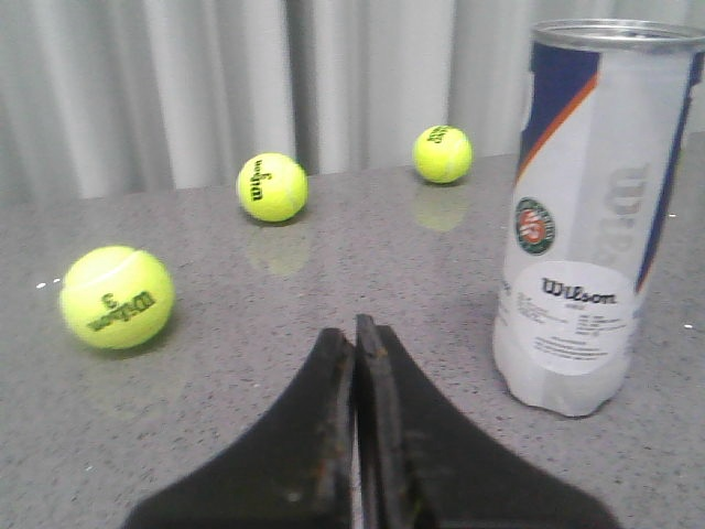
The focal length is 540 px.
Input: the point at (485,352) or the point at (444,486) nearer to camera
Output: That would be the point at (444,486).
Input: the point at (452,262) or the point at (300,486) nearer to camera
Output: That would be the point at (300,486).
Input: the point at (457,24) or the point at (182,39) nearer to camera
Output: That would be the point at (182,39).
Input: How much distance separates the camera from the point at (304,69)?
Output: I'd estimate 635 mm.
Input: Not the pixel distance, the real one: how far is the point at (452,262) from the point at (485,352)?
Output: Straight line: 116 mm.
